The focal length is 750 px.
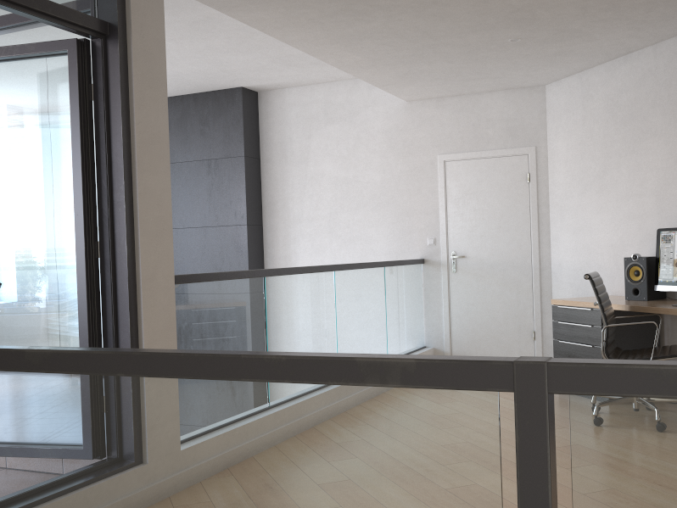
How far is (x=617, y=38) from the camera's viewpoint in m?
5.48

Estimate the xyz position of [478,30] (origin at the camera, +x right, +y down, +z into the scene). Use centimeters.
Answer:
(97, -156, 520)

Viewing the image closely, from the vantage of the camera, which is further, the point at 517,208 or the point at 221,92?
the point at 221,92

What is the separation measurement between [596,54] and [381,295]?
267 centimetres

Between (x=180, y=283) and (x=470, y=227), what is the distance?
3.96 meters

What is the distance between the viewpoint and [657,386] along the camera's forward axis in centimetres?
109

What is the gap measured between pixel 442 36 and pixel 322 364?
14.6 feet

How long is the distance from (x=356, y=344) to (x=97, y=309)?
9.12 ft

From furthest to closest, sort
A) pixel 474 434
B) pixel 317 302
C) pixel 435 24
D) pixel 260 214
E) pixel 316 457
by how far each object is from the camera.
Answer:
pixel 260 214 → pixel 317 302 → pixel 435 24 → pixel 316 457 → pixel 474 434

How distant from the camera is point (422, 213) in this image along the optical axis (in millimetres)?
7579

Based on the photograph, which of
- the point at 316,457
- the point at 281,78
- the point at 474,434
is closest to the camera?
the point at 474,434

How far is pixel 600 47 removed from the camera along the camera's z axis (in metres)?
5.73

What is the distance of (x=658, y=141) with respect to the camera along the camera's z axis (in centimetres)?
565

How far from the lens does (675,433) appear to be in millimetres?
1100

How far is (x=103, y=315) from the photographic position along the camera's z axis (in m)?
3.70

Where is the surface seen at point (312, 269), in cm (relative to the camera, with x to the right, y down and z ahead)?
(-18, 11, 541)

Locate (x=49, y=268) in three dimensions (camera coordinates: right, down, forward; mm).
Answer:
(-1404, 71, 3738)

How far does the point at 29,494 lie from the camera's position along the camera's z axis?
5.51 ft

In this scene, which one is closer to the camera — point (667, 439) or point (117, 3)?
point (667, 439)

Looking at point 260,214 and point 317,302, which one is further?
point 260,214

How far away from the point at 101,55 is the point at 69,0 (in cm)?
27

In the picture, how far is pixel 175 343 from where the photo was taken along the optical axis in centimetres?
389

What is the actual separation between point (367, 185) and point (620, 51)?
9.52ft
